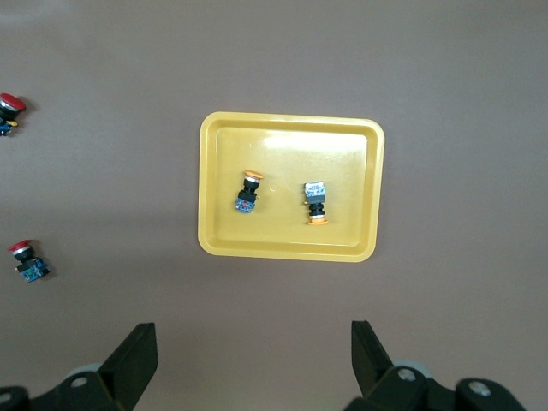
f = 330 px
estimated 3D distance, the point at (342, 175) to the point at (456, 253) (m): 0.271
distance between the point at (135, 236) and the point at (208, 52) (m): 0.378
estimated depth of the point at (456, 253) (m): 0.641
sensor-to-point at (160, 74) distance (m): 0.613
depth of the point at (342, 175) (m): 0.629
camera range to the point at (115, 187) (m): 0.640
